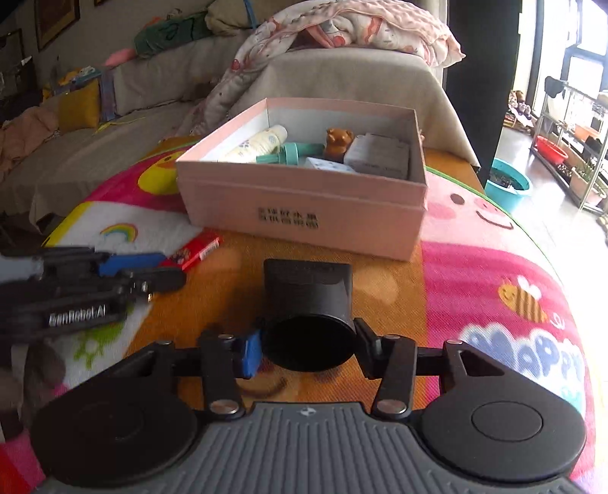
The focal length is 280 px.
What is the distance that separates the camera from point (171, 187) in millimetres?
307

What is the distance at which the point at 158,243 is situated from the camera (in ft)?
0.779

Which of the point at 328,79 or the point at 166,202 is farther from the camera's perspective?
the point at 328,79

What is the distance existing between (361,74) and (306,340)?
371 mm

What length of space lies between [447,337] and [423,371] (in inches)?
3.69

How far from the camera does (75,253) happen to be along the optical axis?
16.0 cm

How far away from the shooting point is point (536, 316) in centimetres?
16.3

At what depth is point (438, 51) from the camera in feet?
1.247

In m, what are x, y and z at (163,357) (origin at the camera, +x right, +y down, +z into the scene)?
(-0.043, 0.030, 0.072)

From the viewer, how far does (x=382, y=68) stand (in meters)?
0.323

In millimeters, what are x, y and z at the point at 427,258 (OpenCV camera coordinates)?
(95, 2, 211)

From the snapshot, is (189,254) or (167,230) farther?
(167,230)

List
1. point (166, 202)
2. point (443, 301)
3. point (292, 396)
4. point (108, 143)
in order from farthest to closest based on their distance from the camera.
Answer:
point (108, 143) > point (166, 202) > point (443, 301) > point (292, 396)

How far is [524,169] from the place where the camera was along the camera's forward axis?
1.529 meters

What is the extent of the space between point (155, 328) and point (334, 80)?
384 mm

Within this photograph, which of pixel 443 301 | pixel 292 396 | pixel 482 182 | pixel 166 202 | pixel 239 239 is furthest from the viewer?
pixel 482 182

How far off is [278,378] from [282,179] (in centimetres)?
12.9

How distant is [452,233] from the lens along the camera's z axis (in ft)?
0.758

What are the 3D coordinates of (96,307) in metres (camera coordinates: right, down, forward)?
(-0.118, 0.028, 0.124)

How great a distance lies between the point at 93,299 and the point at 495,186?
1322 mm

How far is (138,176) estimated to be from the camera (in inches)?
13.09

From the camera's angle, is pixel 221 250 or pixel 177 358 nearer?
pixel 177 358

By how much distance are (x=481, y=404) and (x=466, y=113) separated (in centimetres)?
98.3
